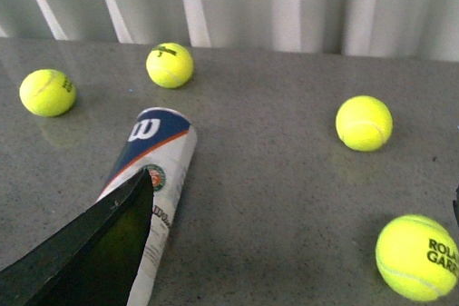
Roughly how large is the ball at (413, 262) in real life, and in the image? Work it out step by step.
True size: about 6.8 cm
Opposite edges: (390, 286), (447, 229)
Size in pixels = sqrt((447 - 390)^2 + (286 - 229)^2) = 81 px
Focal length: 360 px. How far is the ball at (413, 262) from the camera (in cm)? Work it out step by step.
Depth = focal length * true size / size in pixels = 360 * 6.8 / 81 = 30.2 cm
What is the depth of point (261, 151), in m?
0.466
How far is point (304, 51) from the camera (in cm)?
64.7
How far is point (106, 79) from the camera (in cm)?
60.1
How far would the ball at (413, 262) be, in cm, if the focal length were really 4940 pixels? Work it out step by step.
Depth = focal length * true size / size in pixels = 4940 * 6.8 / 81 = 414.7 cm
